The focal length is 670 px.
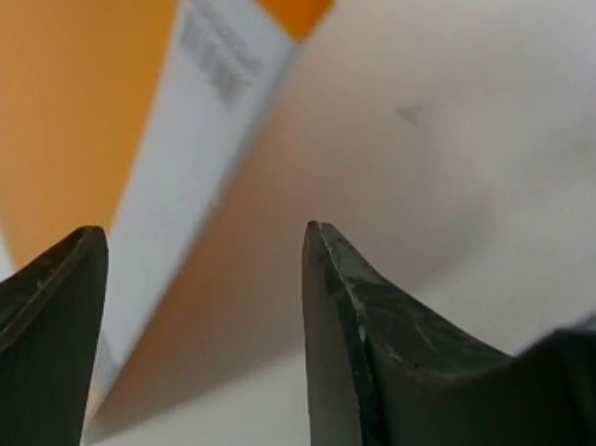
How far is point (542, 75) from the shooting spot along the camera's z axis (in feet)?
0.98

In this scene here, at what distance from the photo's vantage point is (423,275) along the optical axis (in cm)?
31.1

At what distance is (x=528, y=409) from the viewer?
0.04m

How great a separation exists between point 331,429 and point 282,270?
0.24 meters

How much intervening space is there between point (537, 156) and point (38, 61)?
0.21 meters

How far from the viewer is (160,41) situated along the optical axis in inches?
6.62

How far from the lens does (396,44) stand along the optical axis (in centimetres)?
32.6

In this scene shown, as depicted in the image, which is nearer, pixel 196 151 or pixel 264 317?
pixel 196 151

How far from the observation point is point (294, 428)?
328 mm

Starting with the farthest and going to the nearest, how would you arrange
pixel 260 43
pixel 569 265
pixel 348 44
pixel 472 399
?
pixel 348 44, pixel 569 265, pixel 260 43, pixel 472 399

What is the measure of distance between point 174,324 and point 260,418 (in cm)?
6.8

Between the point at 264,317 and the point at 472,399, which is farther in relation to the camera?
the point at 264,317

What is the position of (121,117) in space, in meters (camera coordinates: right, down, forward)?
(-0.056, -0.033, 0.205)

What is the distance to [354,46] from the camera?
0.33 m

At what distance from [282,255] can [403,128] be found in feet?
0.28

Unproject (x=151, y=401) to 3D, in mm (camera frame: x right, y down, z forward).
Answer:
(-80, 96, 361)

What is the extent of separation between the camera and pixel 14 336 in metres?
0.08

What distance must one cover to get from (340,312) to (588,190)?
22.3 centimetres

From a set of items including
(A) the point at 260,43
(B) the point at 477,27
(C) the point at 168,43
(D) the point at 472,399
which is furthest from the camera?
(B) the point at 477,27

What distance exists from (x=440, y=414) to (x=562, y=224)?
253 millimetres

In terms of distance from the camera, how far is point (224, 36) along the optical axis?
0.15 m

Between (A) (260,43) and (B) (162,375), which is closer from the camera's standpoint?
(A) (260,43)

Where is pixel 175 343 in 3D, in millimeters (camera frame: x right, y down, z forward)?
(-66, 65, 359)
